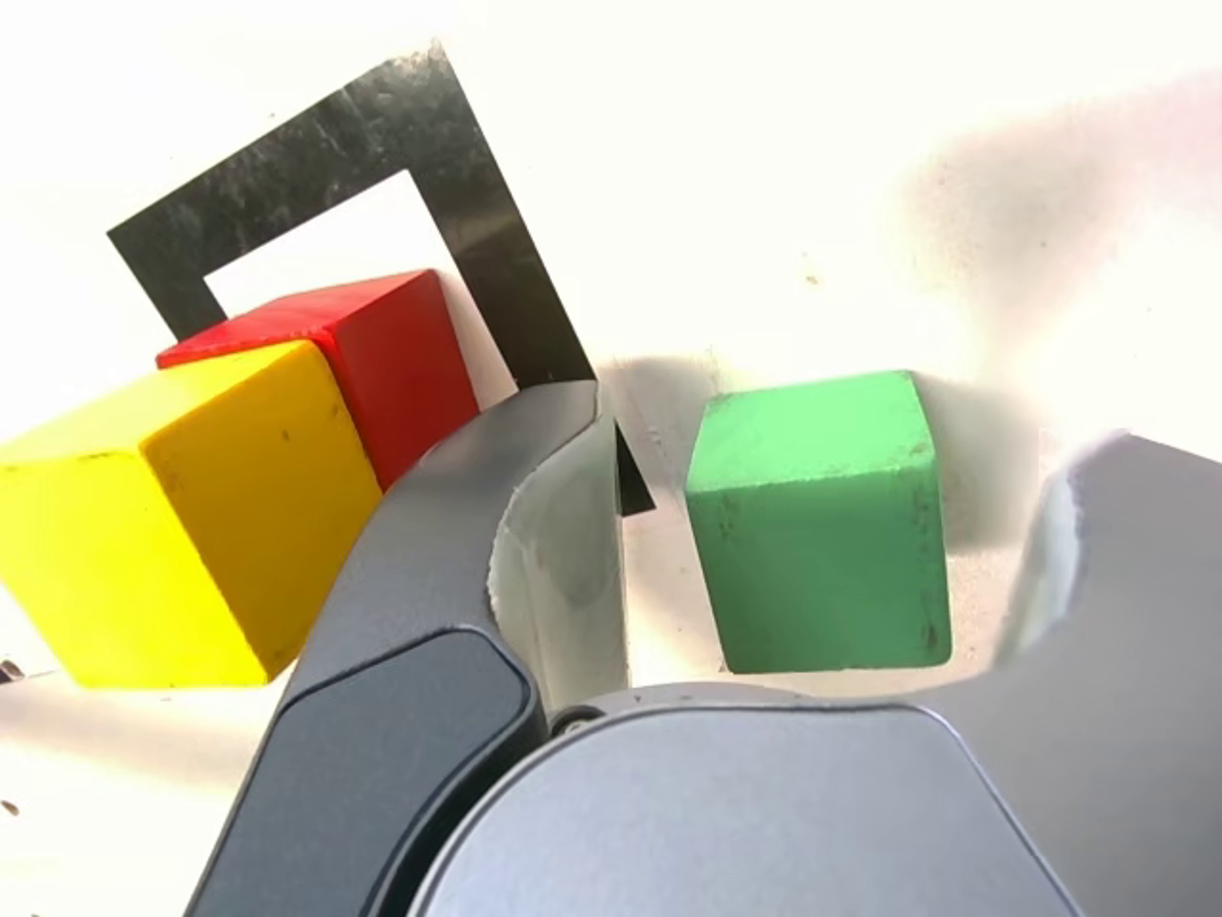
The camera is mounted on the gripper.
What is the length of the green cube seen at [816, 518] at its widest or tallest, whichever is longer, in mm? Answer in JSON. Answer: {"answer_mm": 55}
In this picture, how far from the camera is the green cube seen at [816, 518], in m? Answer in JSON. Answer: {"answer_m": 0.117}
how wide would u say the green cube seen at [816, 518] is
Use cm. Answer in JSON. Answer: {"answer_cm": 3.8}
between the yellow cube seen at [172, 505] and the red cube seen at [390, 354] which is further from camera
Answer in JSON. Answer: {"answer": "red cube"}
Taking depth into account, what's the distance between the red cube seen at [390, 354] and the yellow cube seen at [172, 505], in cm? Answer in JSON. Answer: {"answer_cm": 5.4}
